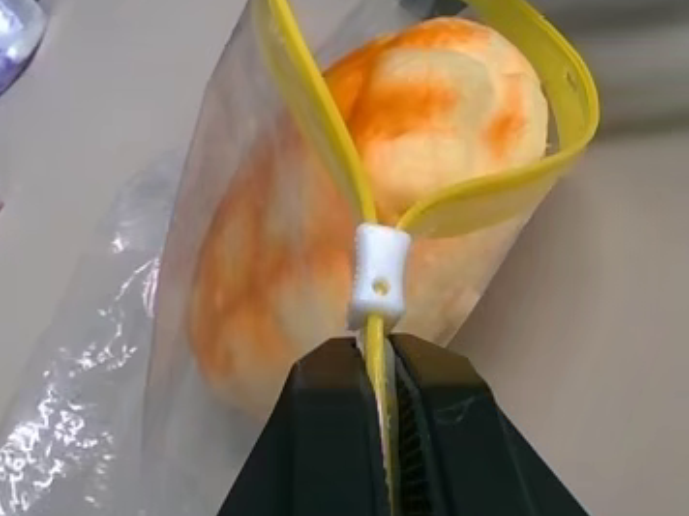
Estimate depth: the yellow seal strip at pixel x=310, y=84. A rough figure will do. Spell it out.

thirteen centimetres

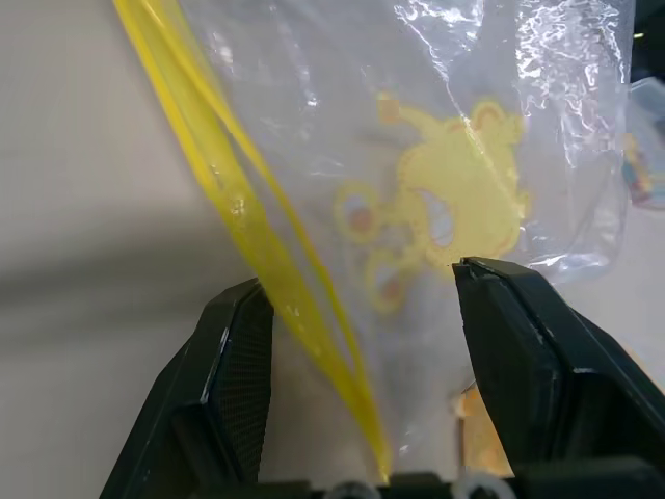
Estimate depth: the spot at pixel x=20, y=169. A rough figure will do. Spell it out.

eight centimetres

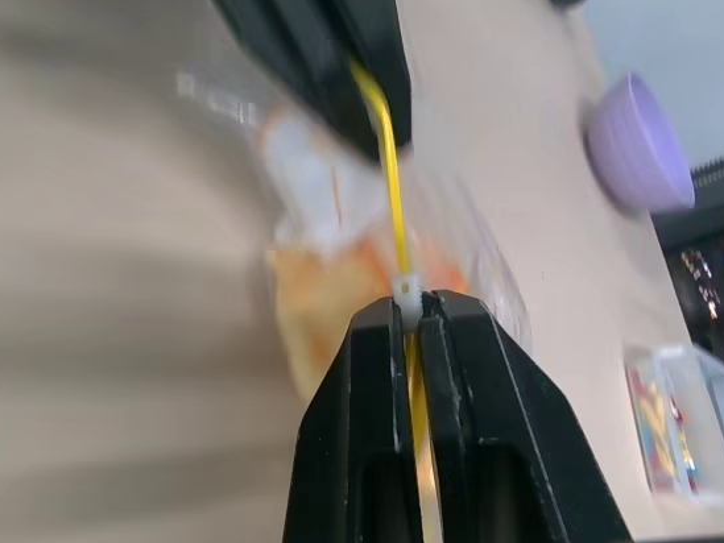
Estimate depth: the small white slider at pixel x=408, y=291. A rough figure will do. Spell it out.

nine centimetres

